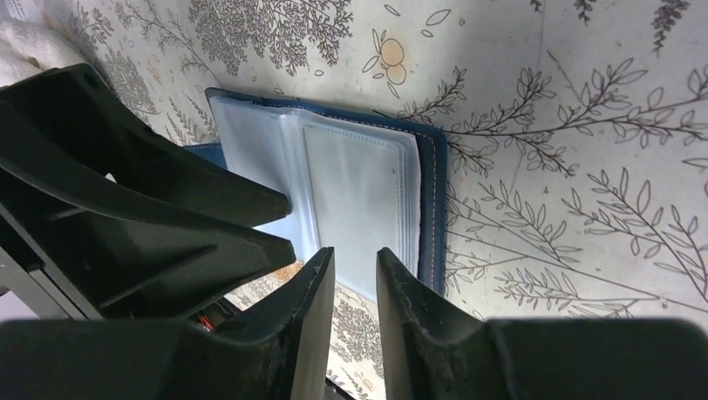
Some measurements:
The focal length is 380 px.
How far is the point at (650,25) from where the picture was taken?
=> About 0.089 m.
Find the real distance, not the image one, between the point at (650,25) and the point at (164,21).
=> About 0.247 m.
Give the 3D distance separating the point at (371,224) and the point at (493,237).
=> About 0.056 m.
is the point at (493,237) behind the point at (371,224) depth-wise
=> No.
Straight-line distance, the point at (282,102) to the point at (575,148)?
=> About 0.134 m.
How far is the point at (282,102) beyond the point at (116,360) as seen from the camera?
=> About 0.161 m.
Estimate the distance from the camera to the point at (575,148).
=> About 0.111 m.
